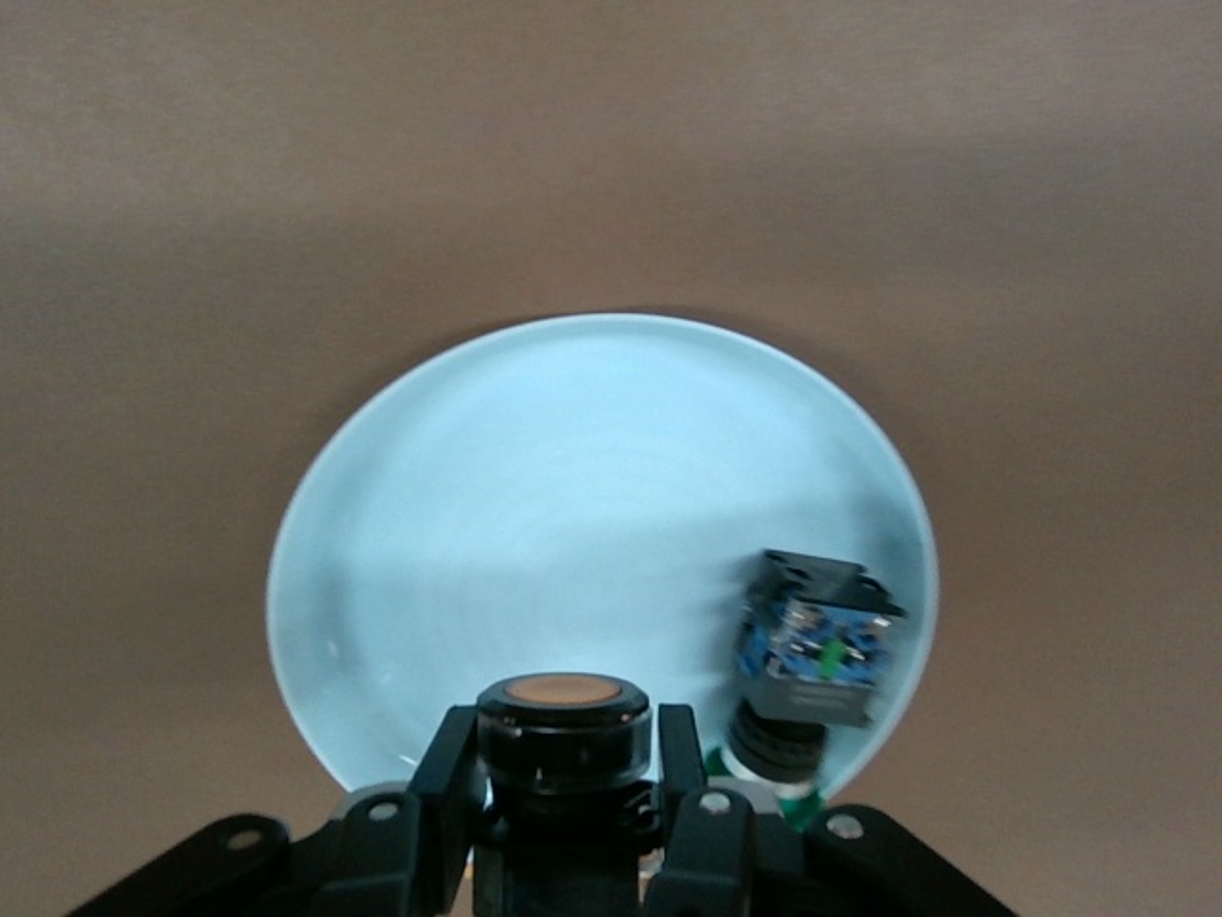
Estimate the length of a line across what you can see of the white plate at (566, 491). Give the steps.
Physical size ≈ 18.2 cm
Edge pixels: (276, 549), (935, 557)
Size in pixels = √((935 − 276)² + (557 − 549)²) = 659 px
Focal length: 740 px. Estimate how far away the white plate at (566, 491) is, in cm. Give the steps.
Depth = focal length × physical size ÷ size in pixels = 740 × 18.2 ÷ 659 = 20.4 cm
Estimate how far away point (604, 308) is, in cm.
19.6
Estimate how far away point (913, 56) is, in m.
0.178
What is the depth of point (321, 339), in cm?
19.2
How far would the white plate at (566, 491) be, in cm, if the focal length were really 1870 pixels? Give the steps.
Depth = focal length × physical size ÷ size in pixels = 1870 × 18.2 ÷ 659 = 51.6 cm
